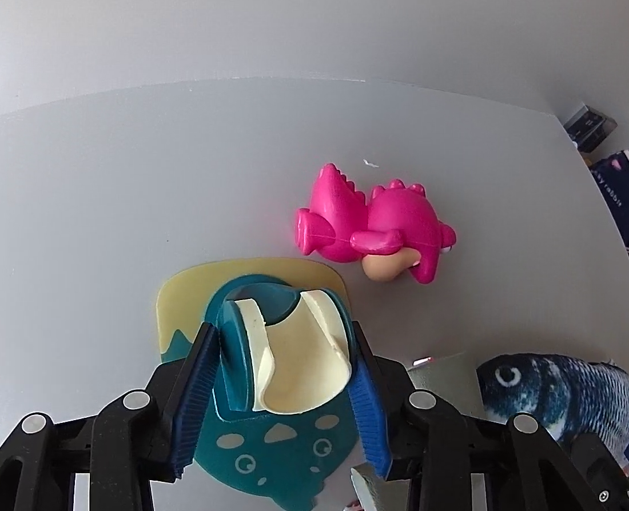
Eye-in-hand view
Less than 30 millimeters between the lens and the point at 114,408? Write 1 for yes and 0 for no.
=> 0
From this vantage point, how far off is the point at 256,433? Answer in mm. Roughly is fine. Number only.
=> 118
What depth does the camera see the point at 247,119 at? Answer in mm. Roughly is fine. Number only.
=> 177
